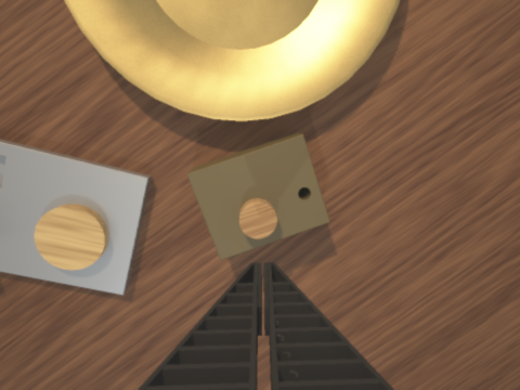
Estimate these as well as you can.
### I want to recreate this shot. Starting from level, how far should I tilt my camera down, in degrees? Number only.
78

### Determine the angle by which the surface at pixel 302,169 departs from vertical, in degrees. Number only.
90

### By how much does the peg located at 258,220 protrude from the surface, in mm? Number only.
9

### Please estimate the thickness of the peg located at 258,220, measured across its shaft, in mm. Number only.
20

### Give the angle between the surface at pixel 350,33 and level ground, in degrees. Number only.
21

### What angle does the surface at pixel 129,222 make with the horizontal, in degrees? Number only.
0

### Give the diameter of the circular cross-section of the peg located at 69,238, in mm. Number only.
38

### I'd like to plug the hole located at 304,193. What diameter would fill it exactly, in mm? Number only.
7

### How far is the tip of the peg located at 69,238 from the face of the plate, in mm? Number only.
7

